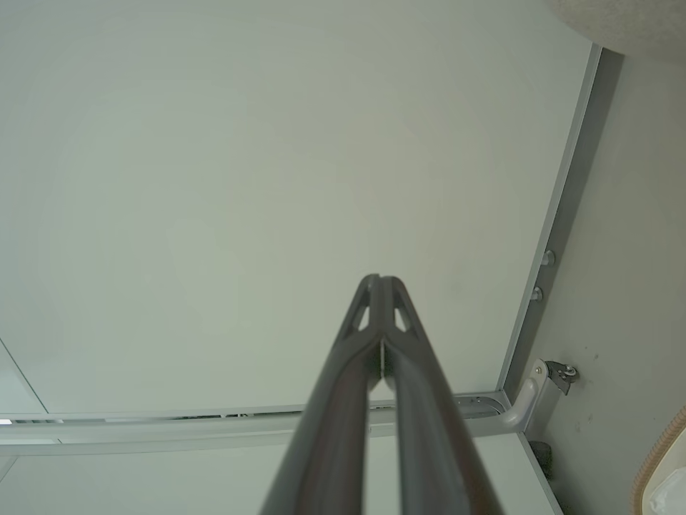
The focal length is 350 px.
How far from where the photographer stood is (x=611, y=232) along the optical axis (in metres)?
0.588

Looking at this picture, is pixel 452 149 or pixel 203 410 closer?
pixel 452 149

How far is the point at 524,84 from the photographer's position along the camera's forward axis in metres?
0.550

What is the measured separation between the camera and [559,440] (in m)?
0.748

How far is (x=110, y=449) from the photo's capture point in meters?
0.799

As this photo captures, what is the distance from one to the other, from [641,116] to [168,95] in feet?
2.453

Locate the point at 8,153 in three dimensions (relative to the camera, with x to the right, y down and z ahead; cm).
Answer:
(-53.9, -16.8, 58.0)

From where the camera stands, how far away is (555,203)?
2.137ft

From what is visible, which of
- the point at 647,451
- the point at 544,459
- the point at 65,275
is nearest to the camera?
the point at 647,451

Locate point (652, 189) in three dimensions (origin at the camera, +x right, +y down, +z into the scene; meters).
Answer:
(0.483, -0.107, 0.501)

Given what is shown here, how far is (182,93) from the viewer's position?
1.810 ft

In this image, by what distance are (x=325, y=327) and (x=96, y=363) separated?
1.674 feet

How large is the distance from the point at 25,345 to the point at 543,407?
1.176 metres

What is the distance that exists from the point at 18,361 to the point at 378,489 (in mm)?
817

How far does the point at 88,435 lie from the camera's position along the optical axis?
0.830 m

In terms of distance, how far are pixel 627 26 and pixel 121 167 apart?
0.676 meters

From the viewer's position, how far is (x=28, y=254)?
0.665 metres

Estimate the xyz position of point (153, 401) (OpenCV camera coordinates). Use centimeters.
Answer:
(-45.0, 34.4, 86.2)

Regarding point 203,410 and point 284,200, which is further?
point 203,410

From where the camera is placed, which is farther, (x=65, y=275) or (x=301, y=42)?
(x=65, y=275)

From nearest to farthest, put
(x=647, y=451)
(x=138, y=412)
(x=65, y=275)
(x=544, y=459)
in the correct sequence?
(x=647, y=451)
(x=65, y=275)
(x=544, y=459)
(x=138, y=412)

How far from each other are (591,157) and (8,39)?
978 mm

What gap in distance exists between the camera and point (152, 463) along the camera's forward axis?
0.764 metres
